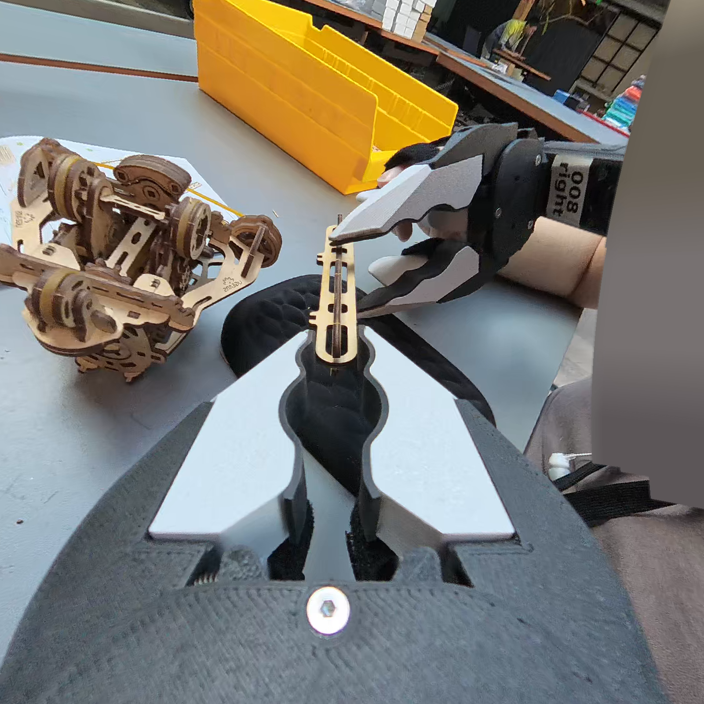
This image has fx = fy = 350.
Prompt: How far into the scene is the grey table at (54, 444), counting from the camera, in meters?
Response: Roughly 0.146 meters from the viewpoint.

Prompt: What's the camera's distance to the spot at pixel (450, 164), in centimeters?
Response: About 19.7 centimeters from the camera.

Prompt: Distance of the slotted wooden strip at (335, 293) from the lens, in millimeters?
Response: Maybe 153 millimeters.

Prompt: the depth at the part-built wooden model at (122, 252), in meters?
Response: Roughly 0.155 meters.

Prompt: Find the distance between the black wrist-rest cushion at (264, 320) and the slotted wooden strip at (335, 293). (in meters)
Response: I'd say 0.078 meters.

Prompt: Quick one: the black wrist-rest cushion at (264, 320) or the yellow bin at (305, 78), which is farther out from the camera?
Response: The yellow bin, by depth.

